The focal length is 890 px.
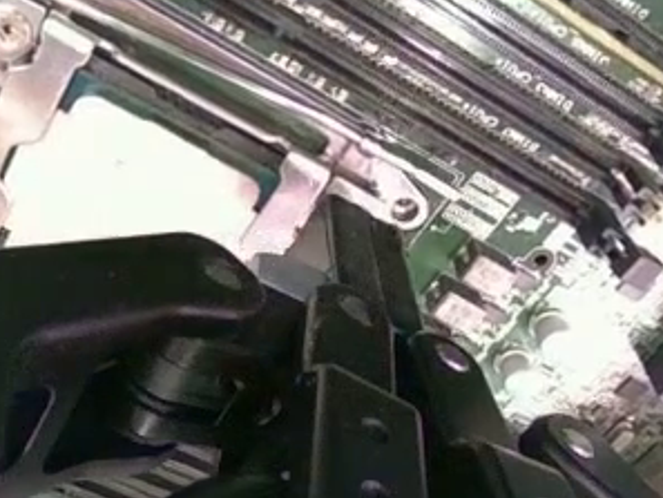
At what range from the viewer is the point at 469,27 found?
16.2 cm

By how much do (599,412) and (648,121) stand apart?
75 millimetres

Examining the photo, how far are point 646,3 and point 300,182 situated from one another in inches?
2.77

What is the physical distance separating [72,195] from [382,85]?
6.3 centimetres

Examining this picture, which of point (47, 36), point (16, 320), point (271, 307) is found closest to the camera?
point (16, 320)

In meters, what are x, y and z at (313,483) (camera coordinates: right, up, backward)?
(-0.002, -0.021, -0.079)

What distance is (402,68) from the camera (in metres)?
0.166

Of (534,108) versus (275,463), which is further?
(534,108)

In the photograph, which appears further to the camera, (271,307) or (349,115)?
(349,115)

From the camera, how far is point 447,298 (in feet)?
0.626

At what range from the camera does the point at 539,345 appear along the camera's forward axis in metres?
0.196

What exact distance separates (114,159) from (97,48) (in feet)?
0.068

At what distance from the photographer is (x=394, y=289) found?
14.5 cm

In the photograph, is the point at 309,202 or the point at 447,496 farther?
the point at 309,202

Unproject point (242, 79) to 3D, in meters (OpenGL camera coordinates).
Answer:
(-0.017, 0.031, -0.166)

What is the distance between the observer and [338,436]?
0.087m

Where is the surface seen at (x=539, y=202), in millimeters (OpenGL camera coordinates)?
(42, 9, -181)

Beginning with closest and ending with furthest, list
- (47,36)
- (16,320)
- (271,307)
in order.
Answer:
(16,320)
(271,307)
(47,36)

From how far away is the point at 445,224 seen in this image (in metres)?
0.185

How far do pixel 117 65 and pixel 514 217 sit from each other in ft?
0.279

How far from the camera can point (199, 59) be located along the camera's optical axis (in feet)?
0.534

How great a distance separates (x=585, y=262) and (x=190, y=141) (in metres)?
0.088

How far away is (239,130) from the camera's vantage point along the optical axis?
16.9 centimetres
